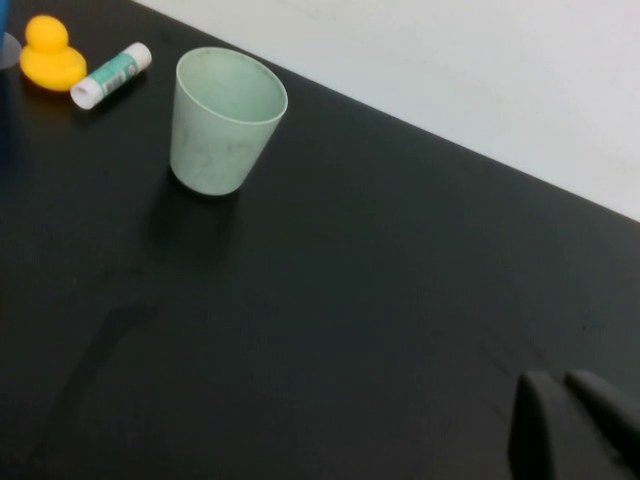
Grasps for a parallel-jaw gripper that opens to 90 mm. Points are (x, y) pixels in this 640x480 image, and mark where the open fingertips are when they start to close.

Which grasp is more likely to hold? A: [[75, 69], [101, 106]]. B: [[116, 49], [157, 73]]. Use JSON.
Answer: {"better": "B", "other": "blocked"}

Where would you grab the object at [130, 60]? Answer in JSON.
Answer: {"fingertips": [[104, 58], [130, 94]]}

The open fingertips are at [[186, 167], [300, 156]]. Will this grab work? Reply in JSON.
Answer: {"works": false, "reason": "slips"}

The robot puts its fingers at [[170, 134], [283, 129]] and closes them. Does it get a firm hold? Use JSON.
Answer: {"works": true}

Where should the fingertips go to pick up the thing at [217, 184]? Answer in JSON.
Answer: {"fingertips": [[162, 95], [281, 139]]}

